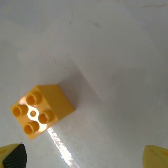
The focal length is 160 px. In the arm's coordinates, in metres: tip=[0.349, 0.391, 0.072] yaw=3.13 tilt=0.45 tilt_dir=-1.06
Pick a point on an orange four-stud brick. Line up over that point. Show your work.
Orange four-stud brick: pixel (42, 111)
Where the gripper would land: (97, 127)
Error right in the image ~ -0.034 m
Error up in the image ~ 0.021 m
Image right, in the arm's axes = (cos(yaw), sin(yaw)) = (cos(3.13), sin(3.13)) = (-1.000, 0.012)
Image up, in the arm's axes = (-sin(yaw), cos(yaw)) = (-0.012, -1.000)
Move = error right * image right + error up * image up = -0.034 * (-1.000, 0.012) + 0.021 * (-0.012, -1.000) = (0.034, -0.021) m
New position = tip + move = (0.349, 0.391) + (0.034, -0.021) = (0.383, 0.370) m
Distance to move = sqrt(0.034**2 + (-0.021)**2) = 0.040 m
Lined up before moving (within 0.02 m)? 0.040 >= 0.02, so no
